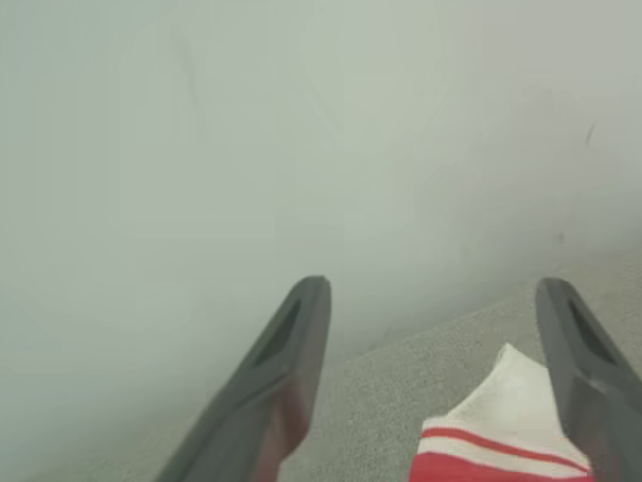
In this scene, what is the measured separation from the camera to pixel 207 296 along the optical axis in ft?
1.375

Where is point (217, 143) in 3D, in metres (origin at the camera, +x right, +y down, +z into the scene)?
(-0.066, -0.064, 0.362)

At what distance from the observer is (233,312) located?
16.92 inches

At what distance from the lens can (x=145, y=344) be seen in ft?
1.427

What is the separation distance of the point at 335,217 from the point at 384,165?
2.11 inches

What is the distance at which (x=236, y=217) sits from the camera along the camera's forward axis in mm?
389

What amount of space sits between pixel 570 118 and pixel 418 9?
14.6cm

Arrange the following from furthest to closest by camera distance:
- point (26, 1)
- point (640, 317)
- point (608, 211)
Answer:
point (608, 211) → point (26, 1) → point (640, 317)

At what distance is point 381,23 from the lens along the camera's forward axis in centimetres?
33.3

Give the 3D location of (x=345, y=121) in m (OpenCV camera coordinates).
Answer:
(0.017, -0.081, 0.362)

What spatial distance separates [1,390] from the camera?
0.441m

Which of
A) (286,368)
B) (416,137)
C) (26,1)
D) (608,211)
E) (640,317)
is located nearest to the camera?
(286,368)

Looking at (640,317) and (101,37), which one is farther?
(101,37)

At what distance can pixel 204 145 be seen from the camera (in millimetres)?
362

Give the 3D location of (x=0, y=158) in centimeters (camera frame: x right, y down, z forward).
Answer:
(-19.2, -5.0, 35.4)

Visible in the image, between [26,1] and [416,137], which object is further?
[416,137]

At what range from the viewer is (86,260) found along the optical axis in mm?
394

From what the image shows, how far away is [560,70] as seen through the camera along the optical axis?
35.9 centimetres

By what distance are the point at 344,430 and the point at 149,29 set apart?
249 mm

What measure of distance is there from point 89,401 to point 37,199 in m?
0.178

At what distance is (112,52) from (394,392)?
0.827 feet

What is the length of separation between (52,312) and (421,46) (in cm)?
31.9

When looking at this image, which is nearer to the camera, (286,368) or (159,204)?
(286,368)
